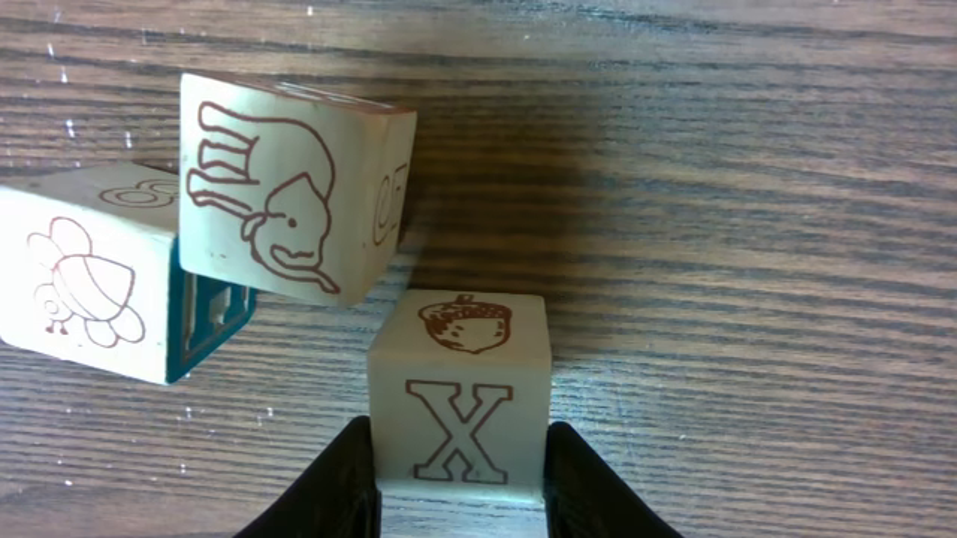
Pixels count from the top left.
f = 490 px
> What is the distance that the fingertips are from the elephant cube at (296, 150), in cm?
~6.3 cm
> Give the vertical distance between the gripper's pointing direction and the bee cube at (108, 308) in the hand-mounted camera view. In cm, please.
3.1 cm up
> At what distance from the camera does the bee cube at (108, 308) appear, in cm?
~8.0 cm
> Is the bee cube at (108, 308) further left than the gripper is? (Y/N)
Y
